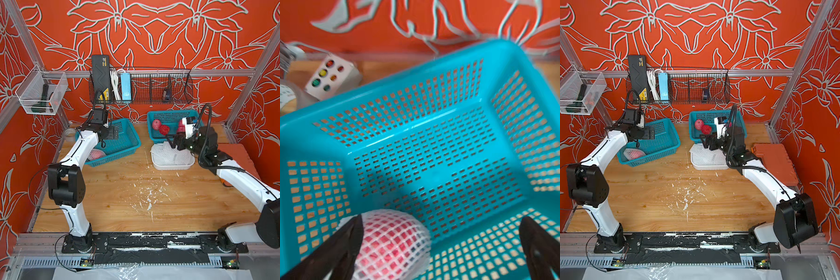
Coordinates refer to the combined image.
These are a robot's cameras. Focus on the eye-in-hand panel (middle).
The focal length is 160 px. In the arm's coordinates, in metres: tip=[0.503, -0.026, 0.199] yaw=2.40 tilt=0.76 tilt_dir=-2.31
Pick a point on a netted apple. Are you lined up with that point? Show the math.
Netted apple: at (394, 242)
Where the gripper would land if it went straight down: (442, 199)
Gap right in the image ≈ -0.056 m
Gap up in the image ≈ -0.039 m
Image right, in the arm's axes = (cos(yaw), sin(yaw)) = (cos(2.40), sin(2.40)) = (-0.737, 0.675)
Image up, in the arm's axes = (-sin(yaw), cos(yaw)) = (-0.675, -0.737)
Move = gap right × image right + gap up × image up = -0.056 × (-0.737, 0.675) + (-0.039) × (-0.675, -0.737) = (0.068, -0.009) m
Goal = tip + move = (0.503, -0.026) + (0.068, -0.009) = (0.571, -0.035) m
Distance to move = √(0.068² + (-0.009)²) = 0.069 m
Lined up (within 0.02 m)? 0.069 ≥ 0.02, so no
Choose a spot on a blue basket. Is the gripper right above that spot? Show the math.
Blue basket: at (385, 89)
Where the gripper would land if it went straight down: (442, 199)
Gap right in the image ≈ -0.075 m
Gap up in the image ≈ 0.134 m
Image right, in the arm's axes = (cos(yaw), sin(yaw)) = (cos(2.40), sin(2.40)) = (-0.737, 0.675)
Image up, in the arm's axes = (-sin(yaw), cos(yaw)) = (-0.675, -0.737)
Move = gap right × image right + gap up × image up = -0.075 × (-0.737, 0.675) + 0.134 × (-0.675, -0.737) = (-0.035, -0.149) m
Goal = tip + move = (0.503, -0.026) + (-0.035, -0.149) = (0.468, -0.175) m
Distance to move = √((-0.035)² + (-0.149)²) = 0.153 m
Lined up (within 0.02 m)? 0.153 ≥ 0.02, so no
